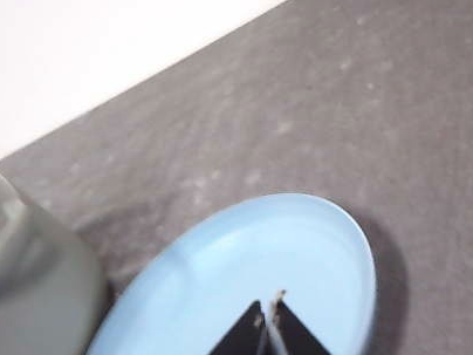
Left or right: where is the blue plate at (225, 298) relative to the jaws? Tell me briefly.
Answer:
Going by the photo, left.
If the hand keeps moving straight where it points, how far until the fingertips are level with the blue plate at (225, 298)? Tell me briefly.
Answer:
Estimated 19.2 centimetres.
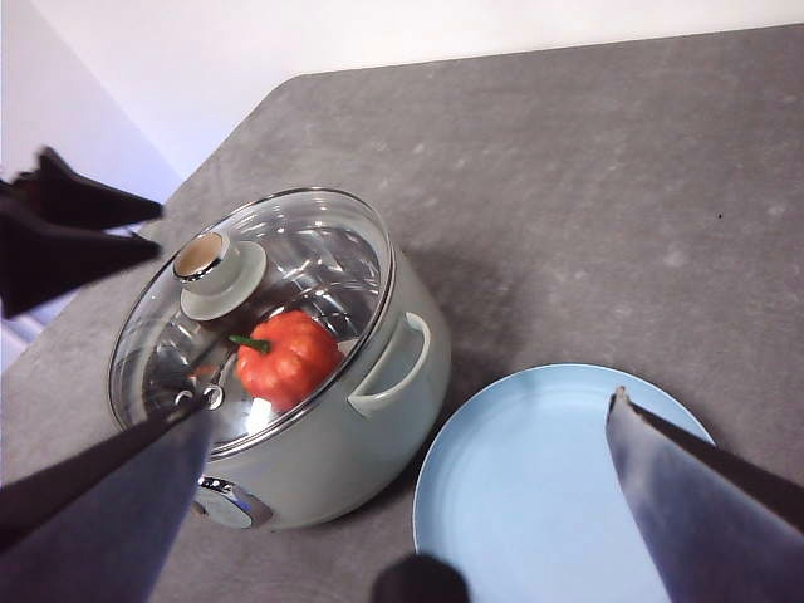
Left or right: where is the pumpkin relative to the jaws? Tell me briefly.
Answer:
Going by the photo, left.
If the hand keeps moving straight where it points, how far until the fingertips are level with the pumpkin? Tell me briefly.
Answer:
Estimated 26.3 centimetres.
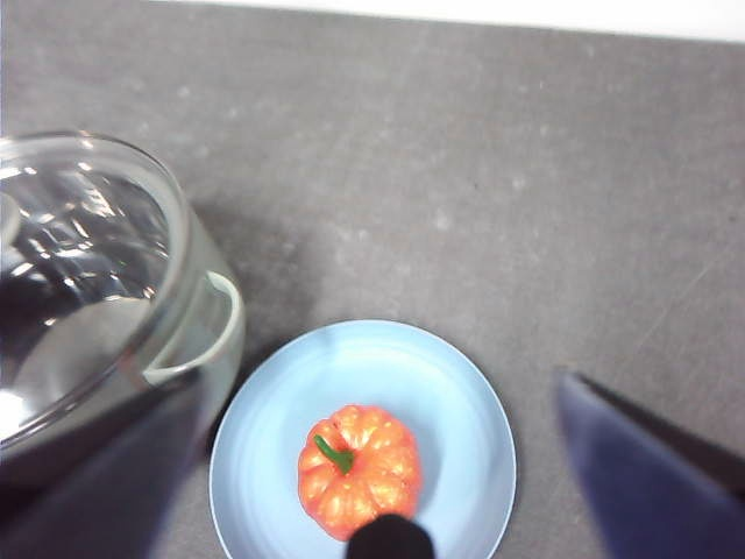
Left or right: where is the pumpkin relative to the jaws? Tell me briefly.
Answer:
Going by the photo, left.
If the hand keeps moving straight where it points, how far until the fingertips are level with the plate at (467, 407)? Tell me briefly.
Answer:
Estimated 20.2 centimetres.
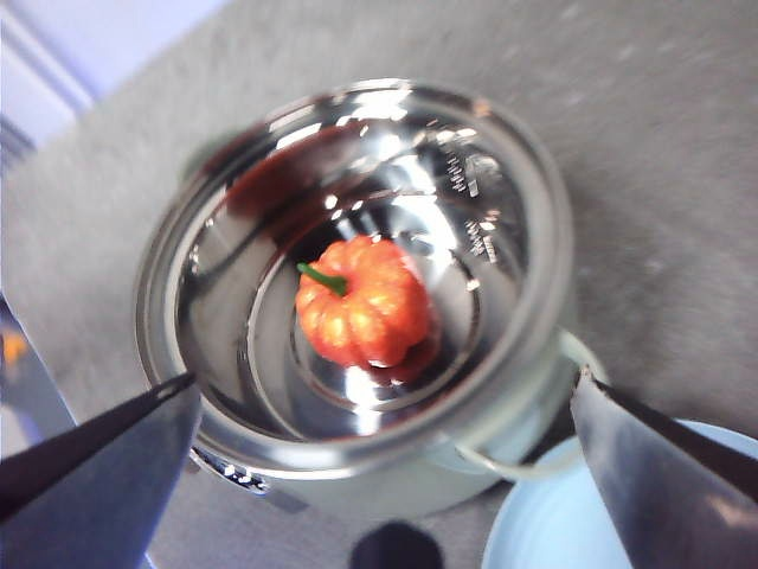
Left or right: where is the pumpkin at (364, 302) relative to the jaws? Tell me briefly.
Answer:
Going by the photo, left.
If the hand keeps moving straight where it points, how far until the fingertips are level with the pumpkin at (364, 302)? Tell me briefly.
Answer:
Estimated 15.5 centimetres.
